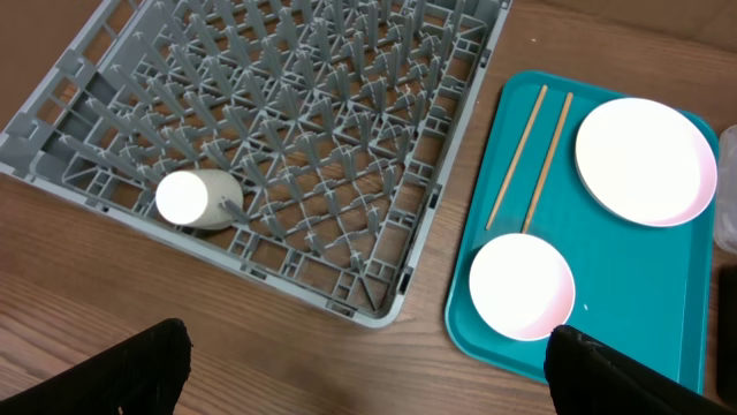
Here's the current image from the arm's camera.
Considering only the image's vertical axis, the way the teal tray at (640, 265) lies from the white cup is down.
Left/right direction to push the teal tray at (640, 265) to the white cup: left.
